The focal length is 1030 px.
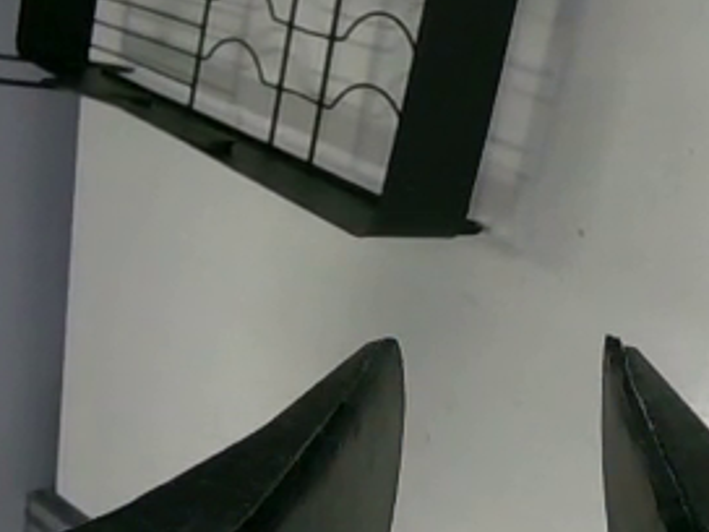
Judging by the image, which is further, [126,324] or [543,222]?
[126,324]

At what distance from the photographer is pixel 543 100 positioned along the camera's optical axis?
45.1 cm

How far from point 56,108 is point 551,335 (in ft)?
1.752

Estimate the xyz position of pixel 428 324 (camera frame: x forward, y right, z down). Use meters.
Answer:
(0.514, 0.038, 0.029)

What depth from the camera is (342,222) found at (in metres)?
0.451

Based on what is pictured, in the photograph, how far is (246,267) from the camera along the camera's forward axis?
639 mm

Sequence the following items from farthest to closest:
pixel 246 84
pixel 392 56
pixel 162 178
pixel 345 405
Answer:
pixel 162 178
pixel 246 84
pixel 392 56
pixel 345 405

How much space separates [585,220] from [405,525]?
0.637 ft

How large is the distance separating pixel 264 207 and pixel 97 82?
14.8cm

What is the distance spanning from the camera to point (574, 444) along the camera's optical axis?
0.441 meters

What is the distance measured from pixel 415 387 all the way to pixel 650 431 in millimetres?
421

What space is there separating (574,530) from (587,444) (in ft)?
0.131

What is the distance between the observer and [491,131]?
47.7 centimetres

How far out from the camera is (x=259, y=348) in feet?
2.069

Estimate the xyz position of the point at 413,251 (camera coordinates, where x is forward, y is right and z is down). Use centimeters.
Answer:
(52.1, 3.1, -0.7)

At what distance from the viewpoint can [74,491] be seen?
834 mm

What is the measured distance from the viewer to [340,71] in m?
0.531

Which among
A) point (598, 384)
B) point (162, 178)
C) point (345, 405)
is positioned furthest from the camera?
point (162, 178)

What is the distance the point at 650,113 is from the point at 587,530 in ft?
0.593

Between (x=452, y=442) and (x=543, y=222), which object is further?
(x=452, y=442)

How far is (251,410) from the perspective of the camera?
0.637 meters

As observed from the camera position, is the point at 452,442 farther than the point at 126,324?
No

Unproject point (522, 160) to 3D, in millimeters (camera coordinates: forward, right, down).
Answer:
(461, 77, -48)
